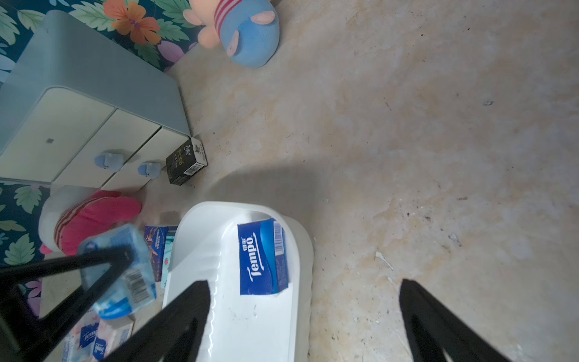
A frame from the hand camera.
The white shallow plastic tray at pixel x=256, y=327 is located 19.7 cm from the end effector's fingertips.
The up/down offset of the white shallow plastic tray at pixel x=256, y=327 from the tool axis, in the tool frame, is 17.3 cm down.
